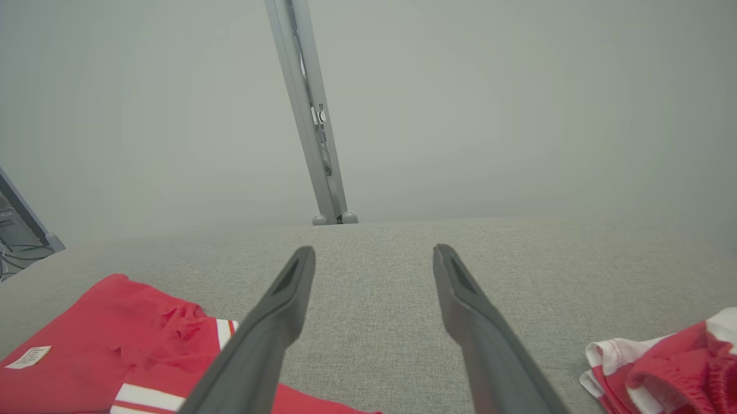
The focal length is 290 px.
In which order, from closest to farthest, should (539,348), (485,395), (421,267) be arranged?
(485,395)
(539,348)
(421,267)

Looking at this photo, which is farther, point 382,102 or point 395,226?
point 382,102

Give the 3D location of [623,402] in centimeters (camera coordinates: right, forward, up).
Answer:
(15.5, 16.2, -11.9)

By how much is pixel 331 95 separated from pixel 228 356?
24.69 inches

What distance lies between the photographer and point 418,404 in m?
0.186

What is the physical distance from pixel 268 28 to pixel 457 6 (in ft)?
1.149

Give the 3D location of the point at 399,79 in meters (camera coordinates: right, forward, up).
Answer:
(0.060, 0.591, 0.248)

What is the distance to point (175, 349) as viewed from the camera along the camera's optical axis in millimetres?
228

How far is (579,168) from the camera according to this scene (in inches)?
23.78

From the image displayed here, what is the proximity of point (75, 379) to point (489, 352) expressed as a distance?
0.307m

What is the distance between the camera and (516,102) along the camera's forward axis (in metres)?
0.572

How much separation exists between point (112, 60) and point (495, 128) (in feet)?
2.741

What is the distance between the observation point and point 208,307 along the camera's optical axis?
296 millimetres

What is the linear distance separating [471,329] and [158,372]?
214 millimetres

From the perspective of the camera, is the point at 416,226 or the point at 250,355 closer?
the point at 250,355

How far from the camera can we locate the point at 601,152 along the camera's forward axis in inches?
22.92

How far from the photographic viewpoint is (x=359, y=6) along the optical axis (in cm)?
54.9

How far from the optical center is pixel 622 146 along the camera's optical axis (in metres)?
0.570

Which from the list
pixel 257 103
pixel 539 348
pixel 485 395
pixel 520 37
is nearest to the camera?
pixel 485 395

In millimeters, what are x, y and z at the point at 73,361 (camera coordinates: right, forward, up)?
(-246, 225, -128)

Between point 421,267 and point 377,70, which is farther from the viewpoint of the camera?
point 377,70

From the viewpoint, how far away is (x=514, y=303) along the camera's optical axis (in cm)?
25.6

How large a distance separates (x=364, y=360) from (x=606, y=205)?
2.205ft
